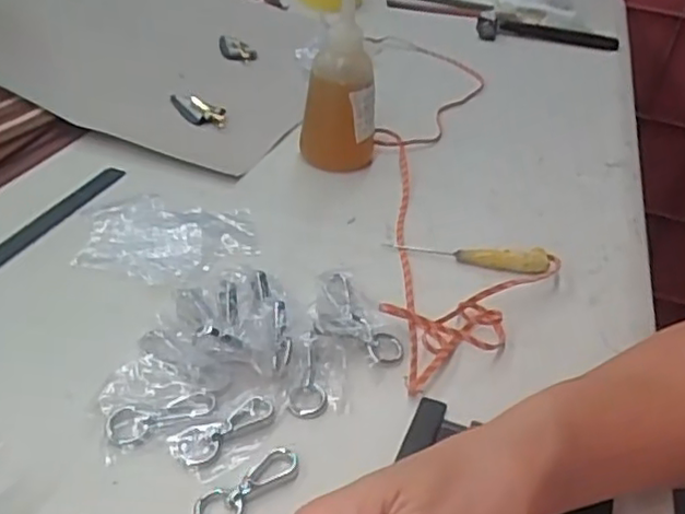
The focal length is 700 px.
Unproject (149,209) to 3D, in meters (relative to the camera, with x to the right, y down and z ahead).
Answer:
(-0.148, -0.036, 0.535)

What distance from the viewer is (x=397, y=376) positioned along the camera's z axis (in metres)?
0.42

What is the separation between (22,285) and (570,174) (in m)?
0.49

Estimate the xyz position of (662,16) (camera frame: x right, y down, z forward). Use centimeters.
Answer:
(62.3, -46.7, 134.1)

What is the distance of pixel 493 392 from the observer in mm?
416

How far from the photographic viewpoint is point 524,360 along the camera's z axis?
0.44 metres

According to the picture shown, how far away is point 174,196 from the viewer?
0.55m

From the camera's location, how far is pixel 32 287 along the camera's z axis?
44.6cm

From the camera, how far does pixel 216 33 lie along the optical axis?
2.780 feet

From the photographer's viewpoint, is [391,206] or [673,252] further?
[673,252]

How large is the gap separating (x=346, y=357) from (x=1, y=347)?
0.654 feet

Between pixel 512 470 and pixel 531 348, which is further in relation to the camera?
pixel 531 348

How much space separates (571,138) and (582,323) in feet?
1.02

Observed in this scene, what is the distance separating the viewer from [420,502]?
0.23m

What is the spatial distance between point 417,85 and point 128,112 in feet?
1.20

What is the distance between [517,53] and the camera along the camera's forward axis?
36.66 inches

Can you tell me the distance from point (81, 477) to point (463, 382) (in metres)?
0.22

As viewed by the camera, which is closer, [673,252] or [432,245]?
[432,245]

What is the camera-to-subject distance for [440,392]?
0.41m

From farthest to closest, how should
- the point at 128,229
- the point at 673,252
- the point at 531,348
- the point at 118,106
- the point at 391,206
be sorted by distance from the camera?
the point at 673,252, the point at 118,106, the point at 391,206, the point at 128,229, the point at 531,348

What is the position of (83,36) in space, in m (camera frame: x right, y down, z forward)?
(-0.334, -0.284, 0.904)

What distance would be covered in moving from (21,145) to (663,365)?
50.5 centimetres

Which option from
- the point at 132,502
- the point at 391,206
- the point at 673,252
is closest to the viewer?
the point at 132,502
